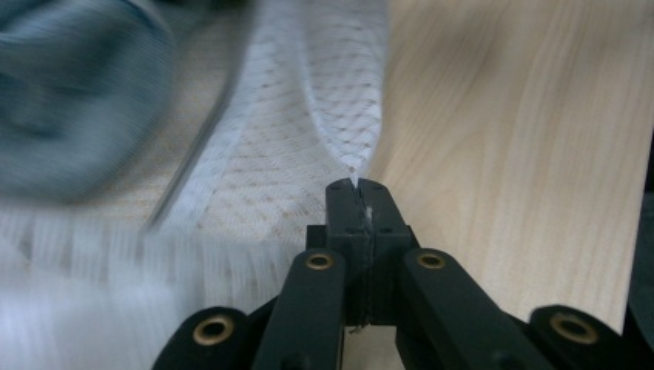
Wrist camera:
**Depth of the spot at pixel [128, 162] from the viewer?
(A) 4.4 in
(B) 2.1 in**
A

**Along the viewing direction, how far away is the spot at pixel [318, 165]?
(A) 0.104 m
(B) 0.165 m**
A

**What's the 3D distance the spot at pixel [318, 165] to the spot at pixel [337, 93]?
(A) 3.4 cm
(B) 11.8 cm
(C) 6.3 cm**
A

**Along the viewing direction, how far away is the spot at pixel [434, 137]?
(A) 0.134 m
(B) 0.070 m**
A

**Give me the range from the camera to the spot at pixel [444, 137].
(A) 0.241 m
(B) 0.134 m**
B

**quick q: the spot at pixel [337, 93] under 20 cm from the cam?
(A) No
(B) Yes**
B

